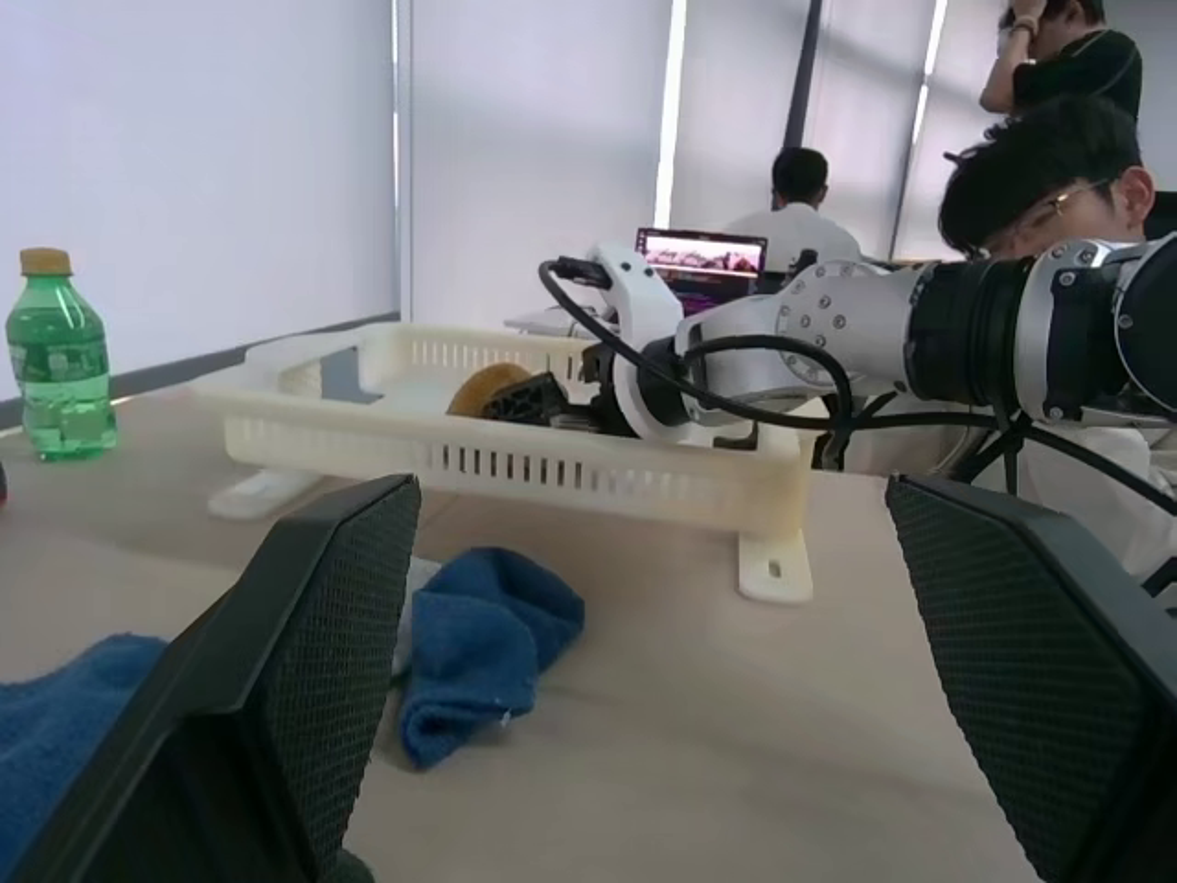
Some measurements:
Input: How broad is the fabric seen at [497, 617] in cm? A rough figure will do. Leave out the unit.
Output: 6
